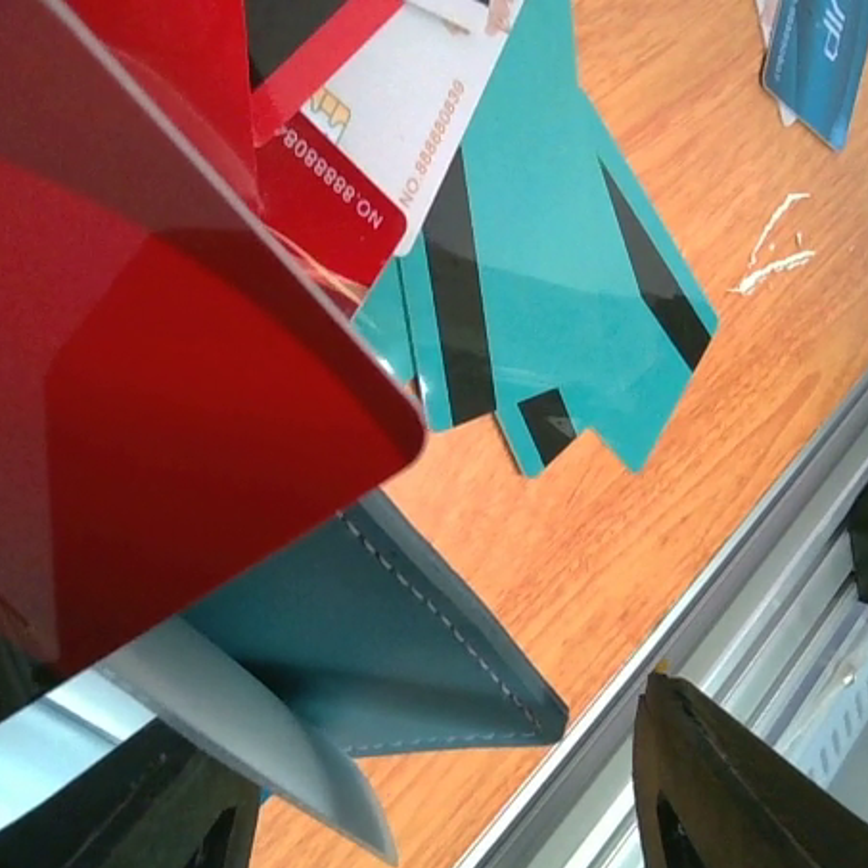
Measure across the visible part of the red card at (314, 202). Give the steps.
Real span ≈ 3.0 cm
Edge pixels: (260, 148), (382, 269)
Span in the image = √((382 - 260)² + (269 - 148)²) = 172 px
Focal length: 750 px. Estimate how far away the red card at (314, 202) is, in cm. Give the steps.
Distance = focal length × real span / span in the image = 750 × 3.0 / 172 = 13.1 cm
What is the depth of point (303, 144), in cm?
12.4
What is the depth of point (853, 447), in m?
0.303
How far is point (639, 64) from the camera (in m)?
0.176
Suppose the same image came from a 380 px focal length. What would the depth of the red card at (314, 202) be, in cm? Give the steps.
Distance = focal length × real span / span in the image = 380 × 3.0 / 172 = 6.6 cm
